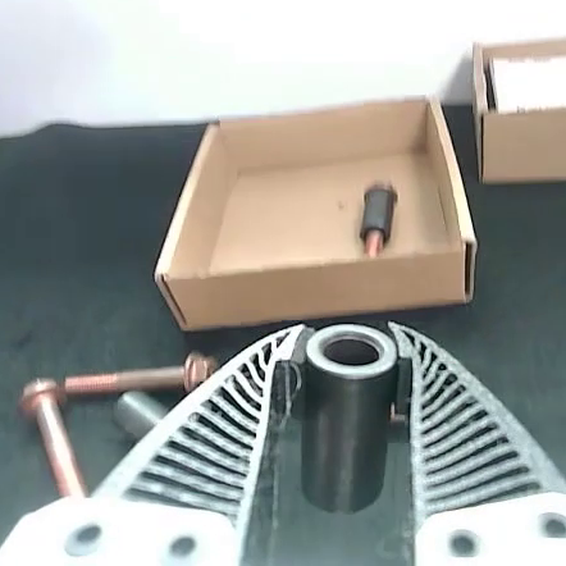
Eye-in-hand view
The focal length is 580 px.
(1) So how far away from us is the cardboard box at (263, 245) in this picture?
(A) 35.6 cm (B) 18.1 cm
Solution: A
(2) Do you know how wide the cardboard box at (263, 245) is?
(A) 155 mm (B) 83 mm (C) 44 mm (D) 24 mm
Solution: A
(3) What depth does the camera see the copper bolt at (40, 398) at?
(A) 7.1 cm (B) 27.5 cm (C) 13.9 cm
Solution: B
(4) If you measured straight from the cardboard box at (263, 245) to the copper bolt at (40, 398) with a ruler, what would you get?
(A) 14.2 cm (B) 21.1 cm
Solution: A
